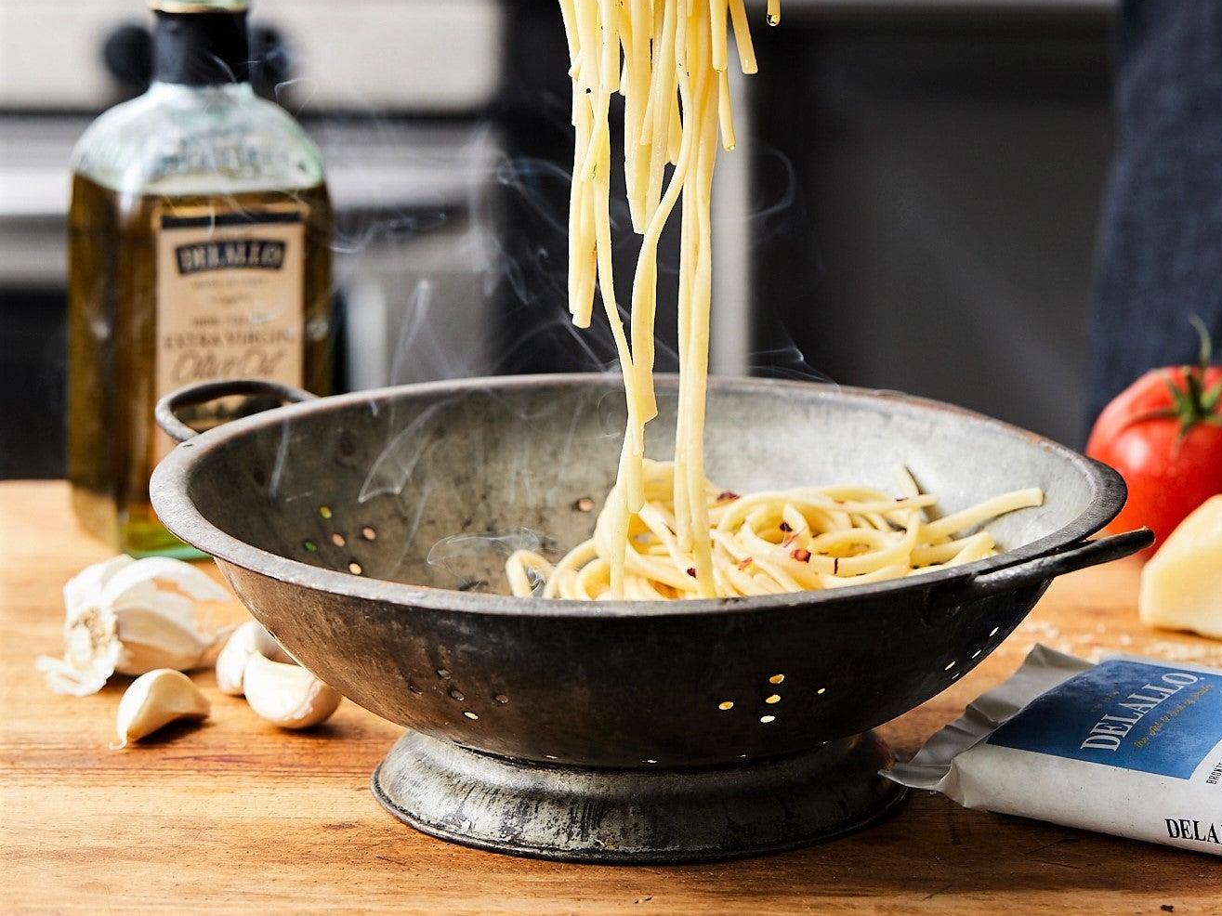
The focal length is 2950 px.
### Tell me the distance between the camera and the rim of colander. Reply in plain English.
Around 85.6 centimeters.

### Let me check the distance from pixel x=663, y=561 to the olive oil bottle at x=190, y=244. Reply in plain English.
24.3 centimeters or so.

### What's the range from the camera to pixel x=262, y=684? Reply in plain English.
It's roughly 101.1 centimeters from the lens.

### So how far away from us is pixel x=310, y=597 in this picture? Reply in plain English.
87.6 centimeters from the camera.

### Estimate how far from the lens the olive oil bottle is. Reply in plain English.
It's roughly 115.9 centimeters from the lens.

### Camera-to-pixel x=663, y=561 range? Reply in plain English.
Looks like 105.1 centimeters.

